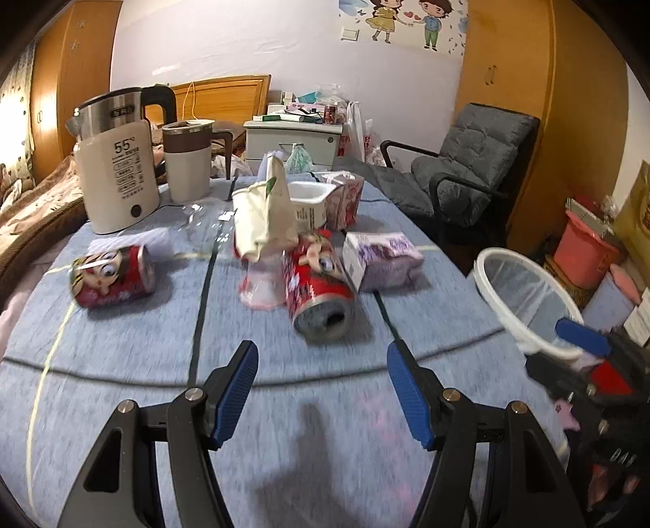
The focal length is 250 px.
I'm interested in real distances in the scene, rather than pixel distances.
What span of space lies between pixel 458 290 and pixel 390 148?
3.888 ft

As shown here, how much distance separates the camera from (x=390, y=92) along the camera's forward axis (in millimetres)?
1046

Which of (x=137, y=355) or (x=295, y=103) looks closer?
(x=137, y=355)

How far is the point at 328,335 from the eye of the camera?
0.19 metres

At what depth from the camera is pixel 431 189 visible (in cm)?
54.5

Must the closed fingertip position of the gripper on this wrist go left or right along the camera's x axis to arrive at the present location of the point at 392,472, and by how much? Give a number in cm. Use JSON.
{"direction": "right", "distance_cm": 4.4}

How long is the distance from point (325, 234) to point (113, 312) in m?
0.23

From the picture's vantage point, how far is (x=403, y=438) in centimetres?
13.3

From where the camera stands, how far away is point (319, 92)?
40.07 inches

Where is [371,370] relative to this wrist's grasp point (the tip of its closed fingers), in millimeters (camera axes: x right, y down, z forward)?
(38, 33, 44)

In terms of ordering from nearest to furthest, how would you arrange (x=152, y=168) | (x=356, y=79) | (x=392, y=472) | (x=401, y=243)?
1. (x=392, y=472)
2. (x=401, y=243)
3. (x=152, y=168)
4. (x=356, y=79)

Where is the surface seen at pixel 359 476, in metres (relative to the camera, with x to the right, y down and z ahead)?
(0.022, 0.116, 0.112)

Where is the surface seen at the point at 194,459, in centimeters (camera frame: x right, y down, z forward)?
(-3.2, 4.6, 4.5)

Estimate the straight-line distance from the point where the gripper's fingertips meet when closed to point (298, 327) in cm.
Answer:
5.1

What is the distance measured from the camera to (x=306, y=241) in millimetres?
211

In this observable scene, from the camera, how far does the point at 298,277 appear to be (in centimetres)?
18.3

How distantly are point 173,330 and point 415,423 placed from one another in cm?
18.6

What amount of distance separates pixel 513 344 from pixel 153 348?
33.7cm

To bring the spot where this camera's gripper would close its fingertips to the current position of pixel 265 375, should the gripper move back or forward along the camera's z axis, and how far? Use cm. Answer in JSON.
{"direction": "forward", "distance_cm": 3.1}

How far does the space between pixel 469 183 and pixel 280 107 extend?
0.96m

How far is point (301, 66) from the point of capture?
999mm

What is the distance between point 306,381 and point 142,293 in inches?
6.60

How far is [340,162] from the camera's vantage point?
0.84m

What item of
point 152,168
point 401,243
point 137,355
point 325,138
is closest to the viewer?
point 137,355

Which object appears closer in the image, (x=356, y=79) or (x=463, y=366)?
(x=463, y=366)

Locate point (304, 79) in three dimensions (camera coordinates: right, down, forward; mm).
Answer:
(-92, -1099, 1051)

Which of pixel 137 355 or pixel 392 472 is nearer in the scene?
pixel 392 472
